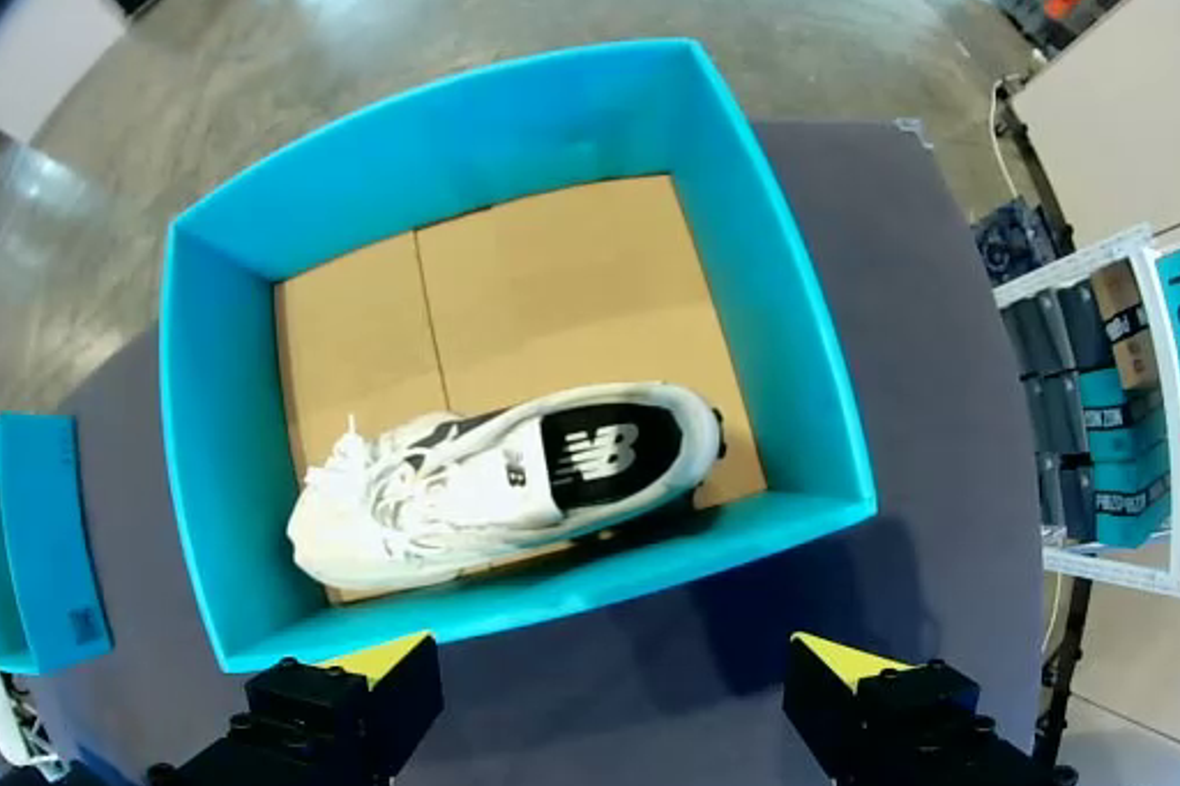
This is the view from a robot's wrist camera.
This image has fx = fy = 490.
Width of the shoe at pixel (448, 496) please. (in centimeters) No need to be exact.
Approx. 7 centimeters.
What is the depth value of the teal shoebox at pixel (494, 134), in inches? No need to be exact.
Approx. 10 inches.
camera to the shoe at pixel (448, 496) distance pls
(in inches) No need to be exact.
Approx. 10 inches.
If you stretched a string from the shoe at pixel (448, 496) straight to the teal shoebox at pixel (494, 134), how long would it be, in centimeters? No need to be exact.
Approx. 24 centimeters.
